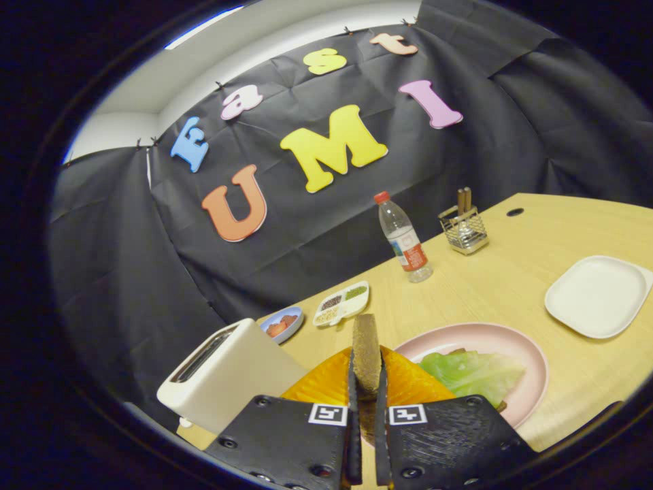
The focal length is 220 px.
Relative to the orange plate located at [410, 384], the divided condiment tray located at [341, 303] is further back by 48.0 cm.
Relative to the toaster located at [226, 374], the small blue dish located at [283, 322] is further back by 44.7 cm.
Relative to the pink plate located at [520, 353], the light wood table located at [511, 273] is further back by 15.0 cm.
